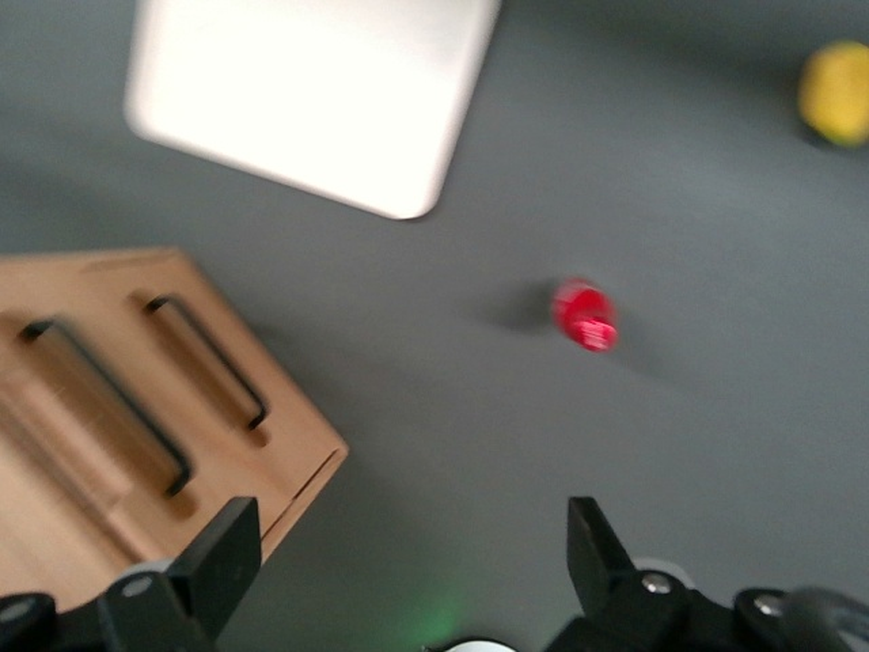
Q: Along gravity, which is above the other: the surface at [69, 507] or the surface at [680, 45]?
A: The surface at [69, 507]
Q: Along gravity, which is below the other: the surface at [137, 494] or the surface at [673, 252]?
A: The surface at [673, 252]
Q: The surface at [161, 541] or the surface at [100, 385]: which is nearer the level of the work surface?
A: The surface at [100, 385]
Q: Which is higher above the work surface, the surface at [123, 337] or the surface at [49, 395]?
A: The surface at [49, 395]
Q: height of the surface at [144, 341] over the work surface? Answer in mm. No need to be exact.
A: 178 mm
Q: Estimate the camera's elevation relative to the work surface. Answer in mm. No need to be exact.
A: 600 mm
